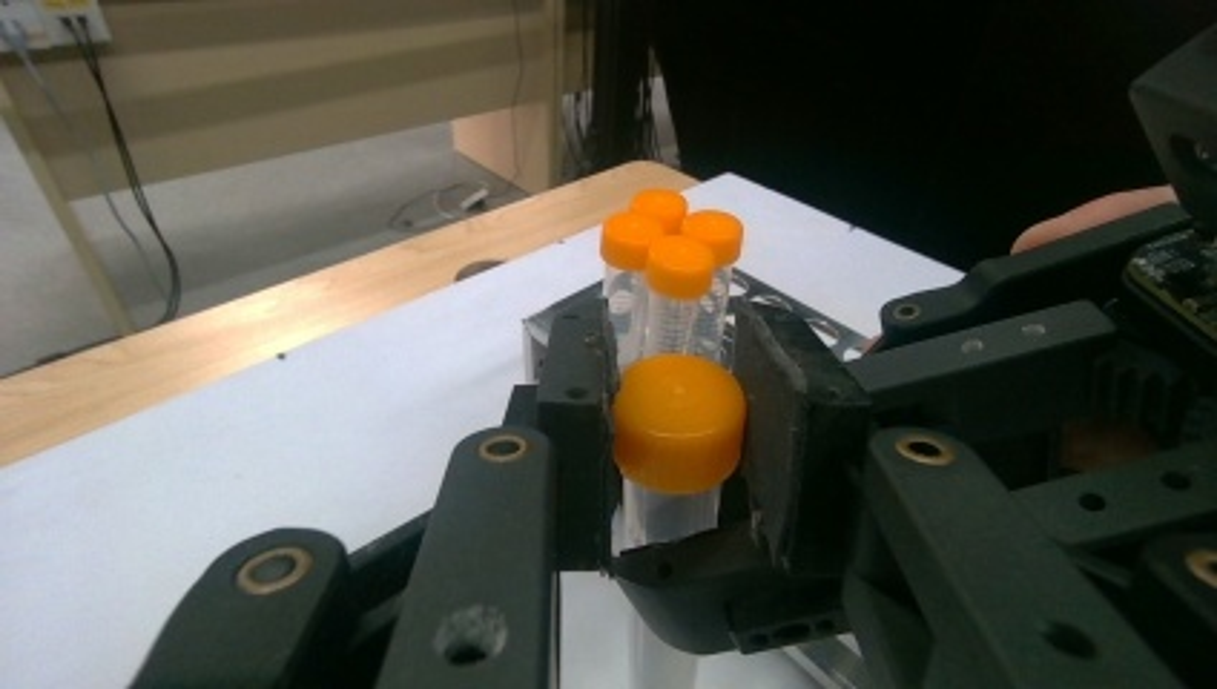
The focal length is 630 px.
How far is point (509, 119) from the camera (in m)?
1.931
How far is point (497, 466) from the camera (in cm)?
6.6
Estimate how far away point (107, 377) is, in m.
0.349
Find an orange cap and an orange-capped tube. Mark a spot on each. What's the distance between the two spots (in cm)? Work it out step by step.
Orange cap: pixel (678, 406), depth ~ 8.7 cm
Orange-capped tube: pixel (661, 205), depth ~ 21.8 cm
Gap across the image ~ 5.8 cm
Depth gap = 21.8 - 8.7 = 13.1 cm
Straight-line distance = sqrt(gap across the image**2 + depth gap**2) = sqrt(5.8**2 + 13.1**2) = 14.3 cm
